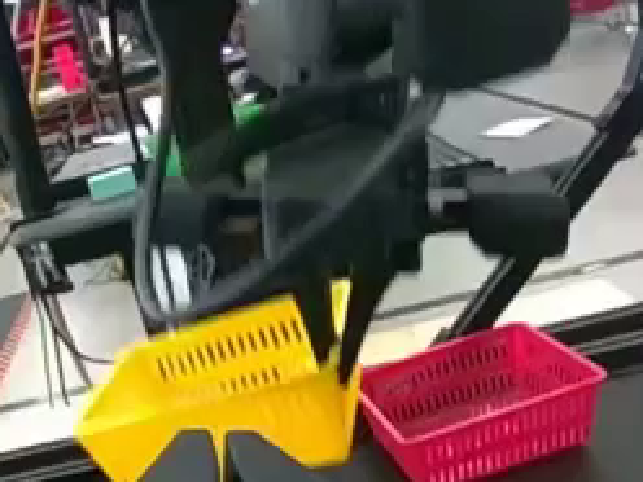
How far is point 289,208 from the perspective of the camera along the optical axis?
32.2 cm

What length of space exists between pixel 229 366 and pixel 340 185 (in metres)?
0.293

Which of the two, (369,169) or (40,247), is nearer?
(369,169)

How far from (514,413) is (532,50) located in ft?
1.174

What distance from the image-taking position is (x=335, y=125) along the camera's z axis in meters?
0.365

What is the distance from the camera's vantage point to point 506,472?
0.623 metres

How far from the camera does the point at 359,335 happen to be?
405mm

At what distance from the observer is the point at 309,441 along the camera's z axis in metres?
0.426

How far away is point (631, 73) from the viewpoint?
27.25 inches

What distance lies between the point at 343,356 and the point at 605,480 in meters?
0.281

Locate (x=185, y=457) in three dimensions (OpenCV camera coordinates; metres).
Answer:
(-0.015, 0.024, 0.092)

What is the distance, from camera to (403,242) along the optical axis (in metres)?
0.380

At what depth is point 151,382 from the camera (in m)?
0.573

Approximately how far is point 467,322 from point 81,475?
352 mm

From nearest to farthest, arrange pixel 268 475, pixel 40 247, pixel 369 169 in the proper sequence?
pixel 268 475
pixel 369 169
pixel 40 247

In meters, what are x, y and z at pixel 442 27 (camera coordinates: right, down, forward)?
(0.036, -0.068, 0.289)

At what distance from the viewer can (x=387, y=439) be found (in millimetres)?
627

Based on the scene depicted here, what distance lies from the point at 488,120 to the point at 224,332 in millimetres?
903

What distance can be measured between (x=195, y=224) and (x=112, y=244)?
29.80 inches

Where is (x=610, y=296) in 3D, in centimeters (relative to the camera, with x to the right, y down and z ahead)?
(25.7, 5.4, 83.5)

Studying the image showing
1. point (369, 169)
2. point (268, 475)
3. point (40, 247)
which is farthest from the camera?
point (40, 247)
